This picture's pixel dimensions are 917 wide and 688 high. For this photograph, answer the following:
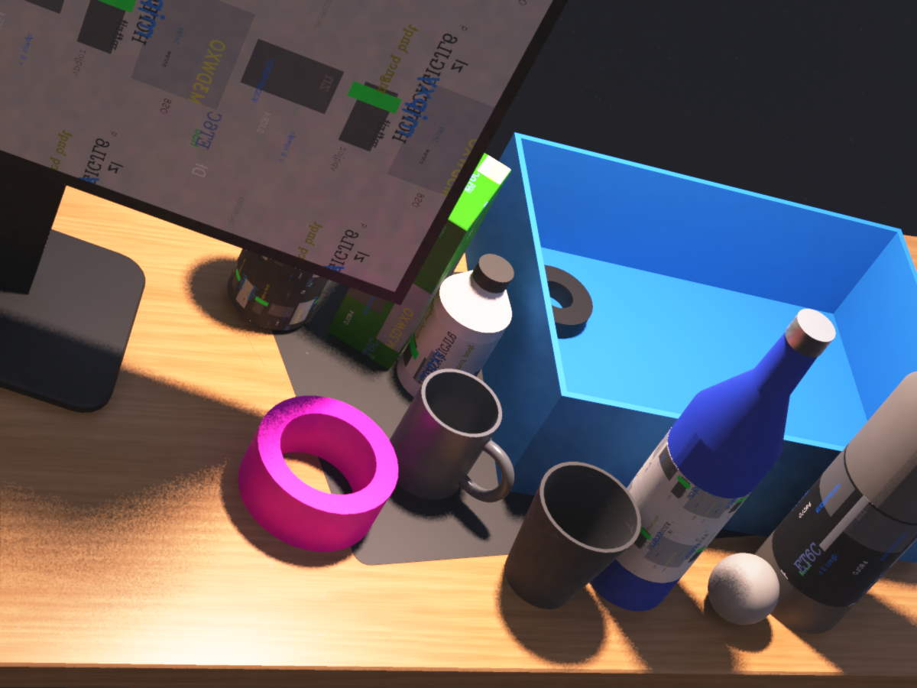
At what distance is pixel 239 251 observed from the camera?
1559 millimetres

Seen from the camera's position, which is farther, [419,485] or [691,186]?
[691,186]

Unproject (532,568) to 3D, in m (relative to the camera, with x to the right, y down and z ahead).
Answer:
(0.055, 0.168, 1.399)

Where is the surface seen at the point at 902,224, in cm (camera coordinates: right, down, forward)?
(83.9, -22.6, 352.0)

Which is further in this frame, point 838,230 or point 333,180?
point 838,230

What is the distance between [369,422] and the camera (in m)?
1.418

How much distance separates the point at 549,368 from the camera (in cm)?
144.5

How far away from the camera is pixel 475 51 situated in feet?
4.005

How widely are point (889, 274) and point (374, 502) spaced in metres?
0.627

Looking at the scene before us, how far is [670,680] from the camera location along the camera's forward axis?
56.99 inches

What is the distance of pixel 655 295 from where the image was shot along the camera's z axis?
1.733 m

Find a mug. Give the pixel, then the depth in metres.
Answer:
(446, 449), 1.414 metres

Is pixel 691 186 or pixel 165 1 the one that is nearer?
pixel 165 1

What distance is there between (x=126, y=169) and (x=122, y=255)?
18.5cm

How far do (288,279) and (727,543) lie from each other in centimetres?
42.9

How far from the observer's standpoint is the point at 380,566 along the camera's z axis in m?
1.393

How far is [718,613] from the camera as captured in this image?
148.2cm

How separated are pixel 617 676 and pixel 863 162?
93.19 inches
